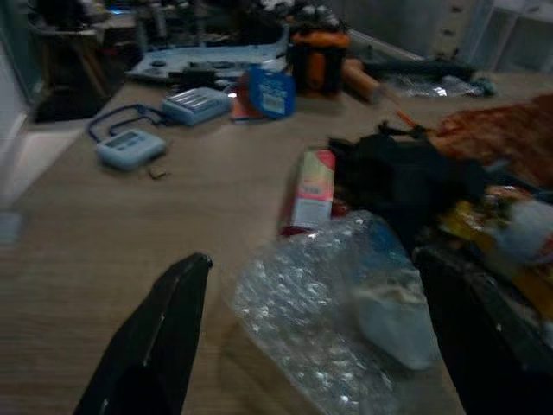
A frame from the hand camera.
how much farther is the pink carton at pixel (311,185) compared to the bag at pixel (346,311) 10.0 cm
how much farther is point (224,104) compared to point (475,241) 23.0 cm
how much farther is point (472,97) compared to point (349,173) 30.7 cm
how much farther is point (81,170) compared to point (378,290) 15.9 cm
